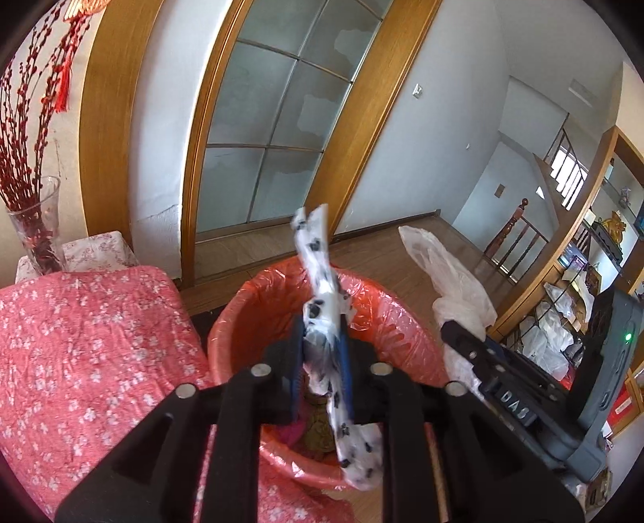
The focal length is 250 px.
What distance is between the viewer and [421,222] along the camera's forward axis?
9.848ft

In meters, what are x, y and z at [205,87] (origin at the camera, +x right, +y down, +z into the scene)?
(-0.333, -0.509, 0.523)

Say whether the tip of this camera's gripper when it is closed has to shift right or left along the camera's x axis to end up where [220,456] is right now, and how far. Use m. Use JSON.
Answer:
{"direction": "left", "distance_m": 0.023}

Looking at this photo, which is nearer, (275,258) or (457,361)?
(457,361)

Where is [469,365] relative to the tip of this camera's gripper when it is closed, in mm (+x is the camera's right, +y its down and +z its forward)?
(108, 40, 15)

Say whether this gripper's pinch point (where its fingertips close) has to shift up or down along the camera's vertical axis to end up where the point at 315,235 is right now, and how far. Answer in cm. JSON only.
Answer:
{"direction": "up", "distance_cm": 4.9}

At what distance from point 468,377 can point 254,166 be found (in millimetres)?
1340

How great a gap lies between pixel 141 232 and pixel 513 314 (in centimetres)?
224.2

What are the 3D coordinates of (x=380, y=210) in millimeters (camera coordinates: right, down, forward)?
(498, -438, 1993)

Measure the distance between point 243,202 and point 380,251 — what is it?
1150 mm

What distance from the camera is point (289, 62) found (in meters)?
0.898

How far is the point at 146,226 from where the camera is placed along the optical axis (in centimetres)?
70.3

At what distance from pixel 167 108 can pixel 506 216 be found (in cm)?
538.7

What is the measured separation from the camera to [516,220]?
2.582 meters

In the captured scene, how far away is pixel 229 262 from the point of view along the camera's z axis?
1283mm

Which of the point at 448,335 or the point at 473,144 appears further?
the point at 473,144

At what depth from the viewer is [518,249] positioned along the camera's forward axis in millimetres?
3092

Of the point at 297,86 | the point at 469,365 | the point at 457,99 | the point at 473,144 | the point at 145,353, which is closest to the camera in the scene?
the point at 469,365

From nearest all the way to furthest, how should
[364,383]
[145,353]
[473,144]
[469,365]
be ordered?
[364,383] < [469,365] < [145,353] < [473,144]

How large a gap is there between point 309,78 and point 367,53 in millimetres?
439

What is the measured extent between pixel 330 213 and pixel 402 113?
2.652 feet

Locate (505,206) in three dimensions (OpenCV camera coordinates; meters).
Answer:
(3.709, -1.142, 3.853)

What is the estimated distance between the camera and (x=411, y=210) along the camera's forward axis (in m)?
2.558

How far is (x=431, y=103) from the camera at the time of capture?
139.1 cm

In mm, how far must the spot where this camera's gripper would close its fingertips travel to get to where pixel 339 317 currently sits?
21

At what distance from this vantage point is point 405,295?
5.400 feet

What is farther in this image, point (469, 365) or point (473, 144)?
point (473, 144)
